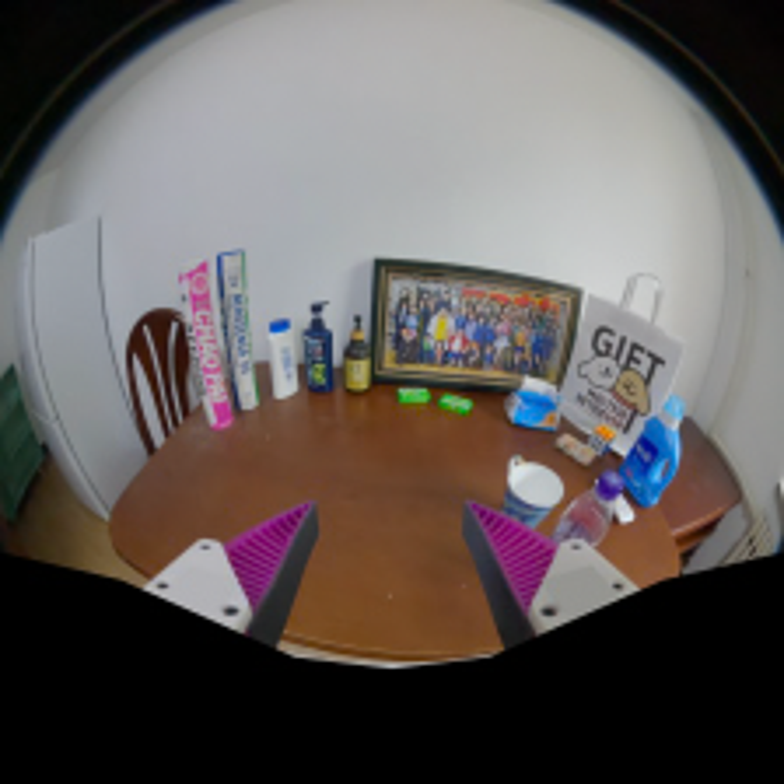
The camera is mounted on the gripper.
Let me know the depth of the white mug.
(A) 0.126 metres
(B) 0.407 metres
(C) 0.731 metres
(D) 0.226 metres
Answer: B
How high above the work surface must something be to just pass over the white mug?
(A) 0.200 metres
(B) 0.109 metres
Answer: B
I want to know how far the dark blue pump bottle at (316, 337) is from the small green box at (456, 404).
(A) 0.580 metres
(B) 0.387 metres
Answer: B
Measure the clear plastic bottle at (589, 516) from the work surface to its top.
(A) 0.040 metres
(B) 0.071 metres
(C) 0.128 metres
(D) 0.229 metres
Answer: D
